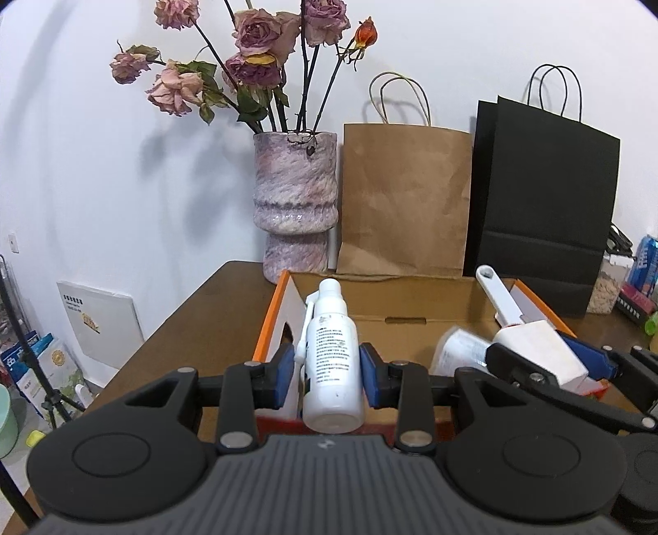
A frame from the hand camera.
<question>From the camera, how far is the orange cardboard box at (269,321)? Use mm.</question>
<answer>Looks like 277 mm.</answer>
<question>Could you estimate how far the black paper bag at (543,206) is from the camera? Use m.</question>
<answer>Roughly 0.368 m from the viewpoint.</answer>
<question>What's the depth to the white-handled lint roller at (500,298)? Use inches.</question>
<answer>It's about 13.2 in away.</answer>
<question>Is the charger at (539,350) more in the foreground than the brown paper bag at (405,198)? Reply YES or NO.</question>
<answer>YES</answer>
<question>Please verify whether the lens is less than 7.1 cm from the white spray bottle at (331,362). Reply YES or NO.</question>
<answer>NO</answer>
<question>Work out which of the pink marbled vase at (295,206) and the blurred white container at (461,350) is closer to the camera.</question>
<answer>Going with the blurred white container.</answer>
